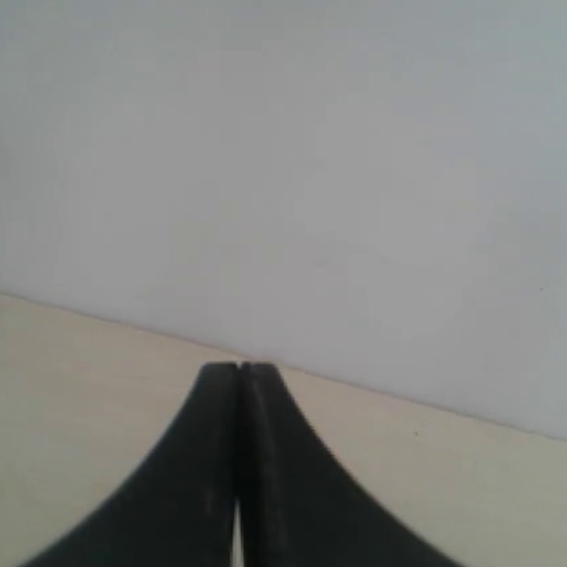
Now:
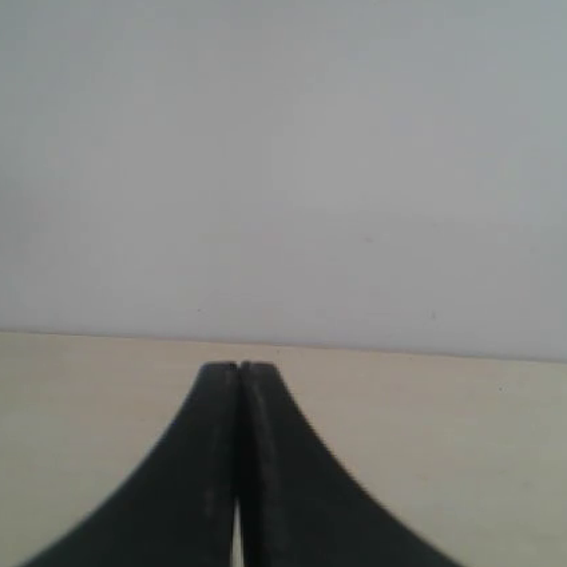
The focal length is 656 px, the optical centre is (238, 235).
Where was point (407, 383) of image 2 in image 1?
[325, 409]
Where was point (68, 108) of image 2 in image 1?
[55, 67]
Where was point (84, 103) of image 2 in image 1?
[72, 66]
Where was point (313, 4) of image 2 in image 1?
[320, 26]
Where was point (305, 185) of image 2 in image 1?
[272, 197]
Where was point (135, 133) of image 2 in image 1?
[117, 107]
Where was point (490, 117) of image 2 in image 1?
[458, 173]
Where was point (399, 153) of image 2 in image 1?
[367, 187]
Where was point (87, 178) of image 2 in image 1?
[57, 141]
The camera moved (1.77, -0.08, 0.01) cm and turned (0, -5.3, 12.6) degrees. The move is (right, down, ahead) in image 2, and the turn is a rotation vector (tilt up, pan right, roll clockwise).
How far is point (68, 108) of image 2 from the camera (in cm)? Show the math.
Match in image 1: (55, 67)
Lens distortion: small
Corrected for the turn = (55, 67) rotated by (0, 5.3, -12.6) degrees = (87, 107)
Shift in x = 87 - 68 = 19 px
Pixels from centre = 87 - 238 = -151 px
Depth = (focal length × move right - pixels from centre × move ahead) / shift = (656 × 1.77 - (-151) × 0.01) / 19 = (1161.12 - (-1.51)) / 19 = 1162.63 / 19 = 61.2 cm
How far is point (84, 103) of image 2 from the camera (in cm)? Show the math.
Match in image 1: (72, 66)
Lens distortion: small
Corrected for the turn = (72, 66) rotated by (0, 5.3, -12.6) degrees = (103, 102)
Shift in x = 103 - 84 = 19 px
Pixels from centre = 103 - 238 = -135 px
Depth = (focal length × move right - pixels from centre × move ahead) / shift = (656 × 1.77 - (-135) × 0.01) / 19 = (1161.12 - (-1.35)) / 19 = 1162.47 / 19 = 61.2 cm
